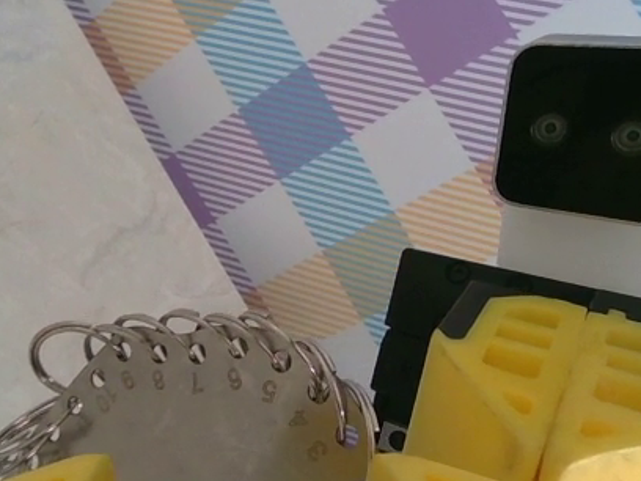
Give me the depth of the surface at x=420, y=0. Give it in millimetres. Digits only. 602
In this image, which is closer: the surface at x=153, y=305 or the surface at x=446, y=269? surface at x=446, y=269
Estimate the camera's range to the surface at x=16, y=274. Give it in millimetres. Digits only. 363
